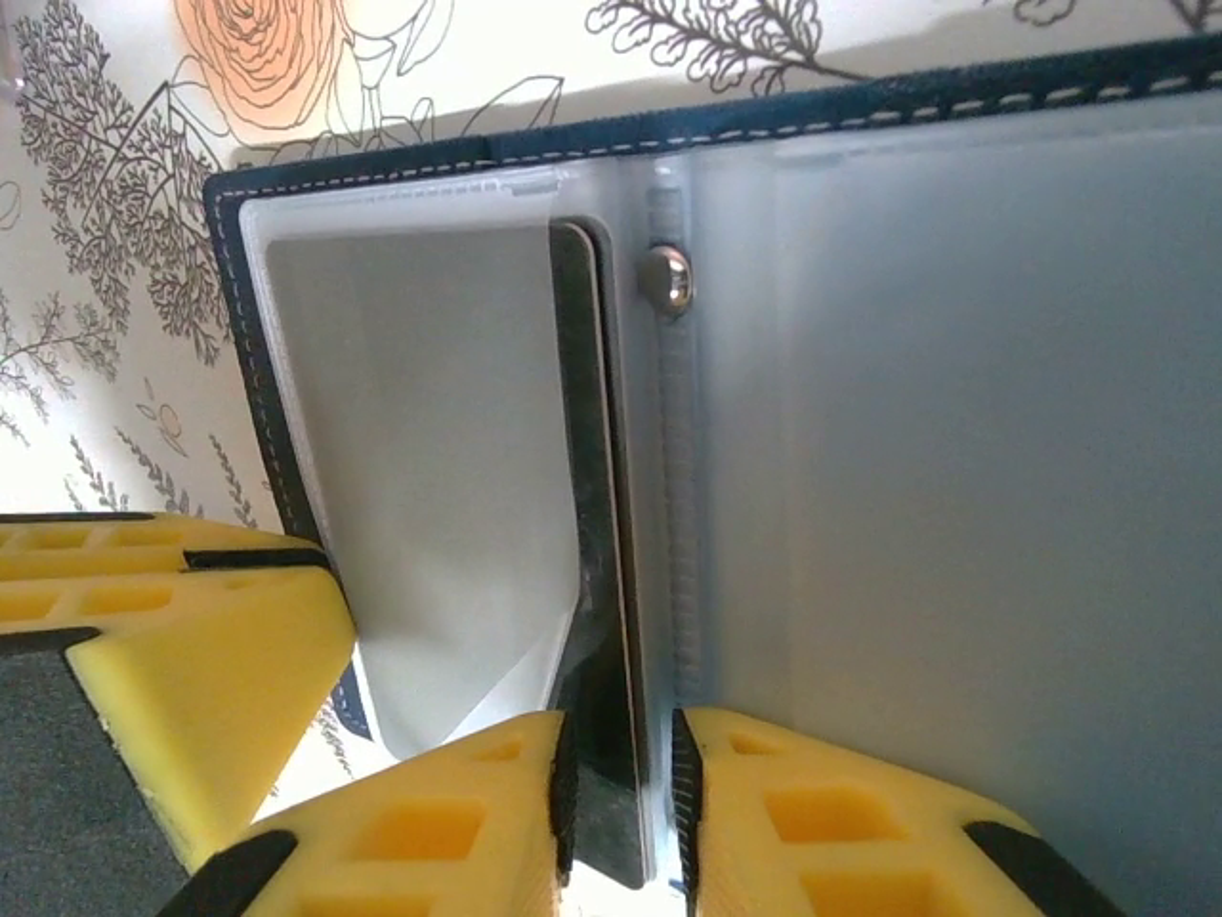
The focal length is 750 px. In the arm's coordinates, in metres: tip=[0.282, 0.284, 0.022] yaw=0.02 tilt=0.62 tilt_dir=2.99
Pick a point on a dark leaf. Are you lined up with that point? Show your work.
Dark leaf: at (608, 574)
Going straight down, the gripper lands at: (626, 742)
Gap right in the image: about 0.001 m
Gap up in the image: about 0.026 m
Image right, in the arm's axes = (cos(yaw), sin(yaw)) = (cos(0.02), sin(0.02)) = (1.000, 0.020)
Image up, in the arm's axes = (-sin(yaw), cos(yaw)) = (-0.020, 1.000)
Move = gap right * image right + gap up * image up = 0.001 * (1.000, 0.020) + 0.026 * (-0.020, 1.000) = (0.000, 0.026) m
New position = tip + move = (0.282, 0.284) + (0.000, 0.026) = (0.282, 0.310) m
Length of the move = sqrt(0.000^2 + 0.026^2) = 0.026 m
Lined up (within 0.02 m)? 0.026 >= 0.02, so no
